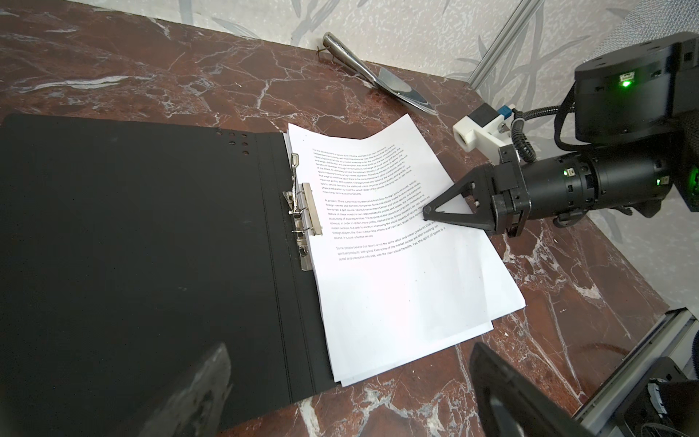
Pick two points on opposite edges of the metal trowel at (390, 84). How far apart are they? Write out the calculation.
Physical span ≈ 29.3 cm
Edges: (322, 40), (436, 114)
Apparent span = √((436 − 322)² + (114 − 40)²) = 136 px
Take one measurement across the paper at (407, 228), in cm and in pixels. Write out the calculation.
Physical span ≈ 32.7 cm
Edges: (388, 127), (431, 353)
Apparent span = √((431 − 388)² + (353 − 127)²) = 230 px
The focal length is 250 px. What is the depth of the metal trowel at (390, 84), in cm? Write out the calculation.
Depth = focal length × physical span / apparent span = 250 × 29.3 / 136 = 53.9 cm
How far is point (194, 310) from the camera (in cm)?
21.0
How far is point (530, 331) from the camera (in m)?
0.327
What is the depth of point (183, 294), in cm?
21.4
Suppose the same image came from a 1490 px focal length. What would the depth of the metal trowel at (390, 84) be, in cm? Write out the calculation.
Depth = focal length × physical span / apparent span = 1490 × 29.3 / 136 = 321.0 cm
